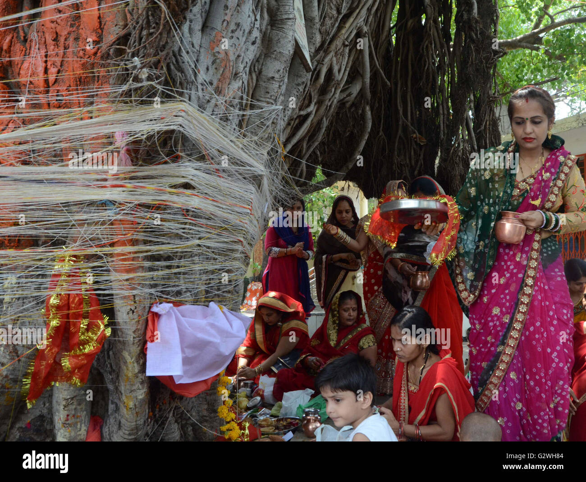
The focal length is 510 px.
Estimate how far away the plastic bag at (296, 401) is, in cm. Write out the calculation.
Edge pixels: (280, 416), (313, 390)
Actual size ≈ 30.9 cm
Apparent size = √((313 − 280)² + (416 − 390)²) = 42 px
Distance = focal length × actual size ÷ apparent size = 510 × 30.9 ÷ 42 = 375.2 cm
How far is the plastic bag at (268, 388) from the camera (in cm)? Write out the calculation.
Edge pixels: (267, 375), (266, 403)
Actual size ≈ 23.2 cm
Apparent size = √((267 − 266)² + (403 − 375)²) = 28 px
Distance = focal length × actual size ÷ apparent size = 510 × 23.2 ÷ 28 = 422.6 cm
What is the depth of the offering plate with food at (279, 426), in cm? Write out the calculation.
Edge pixels: (257, 424), (301, 423)
Actual size ≈ 28.3 cm
Apparent size = √((301 − 257)² + (424 − 423)²) = 44 px
Distance = focal length × actual size ÷ apparent size = 510 × 28.3 ÷ 44 = 328.0 cm
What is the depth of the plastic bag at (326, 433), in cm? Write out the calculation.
Edge pixels: (314, 432), (339, 432)
Actual size ≈ 10.6 cm
Apparent size = 339 − 314 = 25 px
Distance = focal length × actual size ÷ apparent size = 510 × 10.6 ÷ 25 = 216.2 cm
